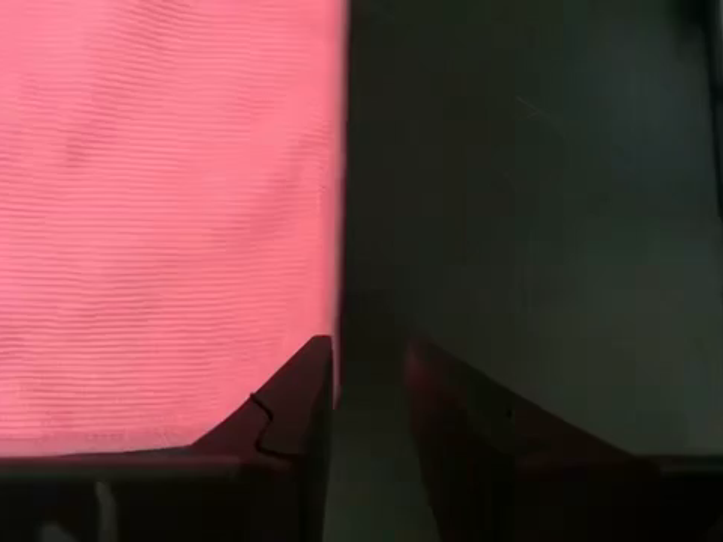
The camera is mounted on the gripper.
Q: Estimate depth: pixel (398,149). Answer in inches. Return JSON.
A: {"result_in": 6.4}
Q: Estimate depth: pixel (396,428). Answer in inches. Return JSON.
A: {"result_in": 6.2}
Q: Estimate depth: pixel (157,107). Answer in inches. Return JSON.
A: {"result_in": 5.5}
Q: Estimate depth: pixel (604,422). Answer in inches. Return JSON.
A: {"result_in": 6.9}
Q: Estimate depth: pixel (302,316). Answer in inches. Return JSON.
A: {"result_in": 5.8}
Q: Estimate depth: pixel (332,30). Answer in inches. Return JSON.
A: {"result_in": 6.1}
